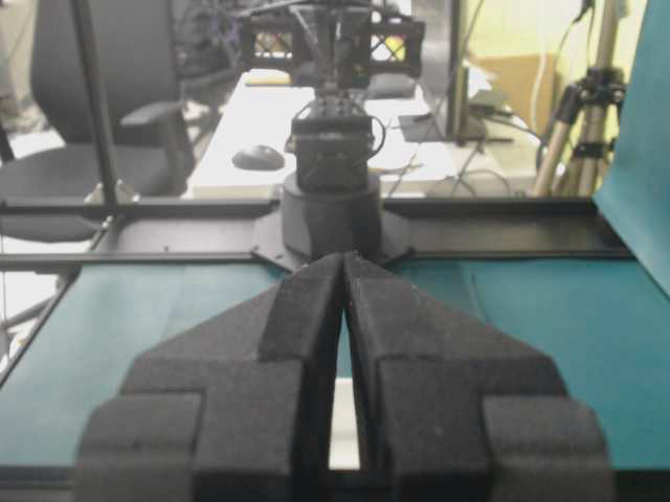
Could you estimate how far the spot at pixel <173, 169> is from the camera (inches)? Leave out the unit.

69.3

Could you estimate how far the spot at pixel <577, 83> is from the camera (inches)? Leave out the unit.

40.9

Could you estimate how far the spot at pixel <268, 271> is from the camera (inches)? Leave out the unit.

31.5

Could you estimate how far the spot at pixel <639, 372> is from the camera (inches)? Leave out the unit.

24.7

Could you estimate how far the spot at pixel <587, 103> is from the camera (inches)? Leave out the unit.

40.8

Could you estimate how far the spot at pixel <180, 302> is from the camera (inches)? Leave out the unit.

29.1

